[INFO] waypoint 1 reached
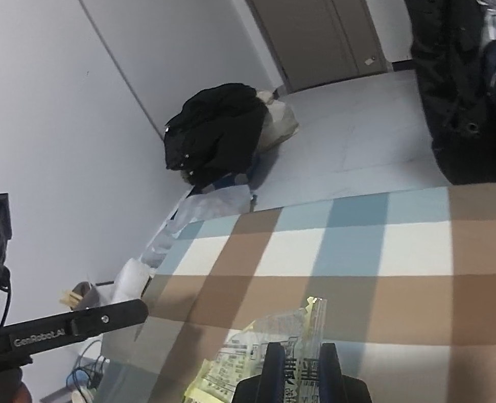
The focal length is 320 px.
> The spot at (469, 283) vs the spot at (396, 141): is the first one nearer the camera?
yes
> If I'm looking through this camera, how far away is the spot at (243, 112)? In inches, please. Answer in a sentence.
Measured from the camera, the spot at (243, 112) is 50.1 inches away.
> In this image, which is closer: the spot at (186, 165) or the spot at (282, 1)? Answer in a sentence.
Between the spot at (282, 1) and the spot at (186, 165), the nearer to the camera turns out to be the spot at (186, 165).
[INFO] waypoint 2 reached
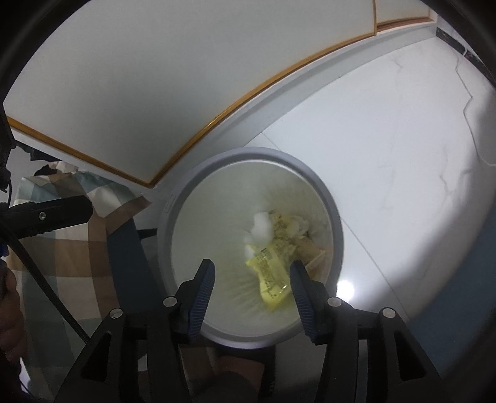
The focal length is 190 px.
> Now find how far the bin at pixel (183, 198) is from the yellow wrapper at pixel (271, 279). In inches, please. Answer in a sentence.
The 3D distance between the yellow wrapper at pixel (271, 279) and the bin at pixel (183, 198) comes to 6.2 inches.
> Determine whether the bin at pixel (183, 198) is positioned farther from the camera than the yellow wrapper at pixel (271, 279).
no
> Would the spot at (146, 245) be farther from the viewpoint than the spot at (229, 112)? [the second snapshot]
yes
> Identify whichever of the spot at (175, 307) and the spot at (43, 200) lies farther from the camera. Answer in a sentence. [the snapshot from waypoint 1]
Out of the spot at (175, 307) and the spot at (43, 200), the one further from the camera is the spot at (43, 200).
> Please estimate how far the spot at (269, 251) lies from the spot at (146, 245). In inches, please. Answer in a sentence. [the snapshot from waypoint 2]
From the spot at (269, 251) to the spot at (146, 245) it is 13.2 inches.
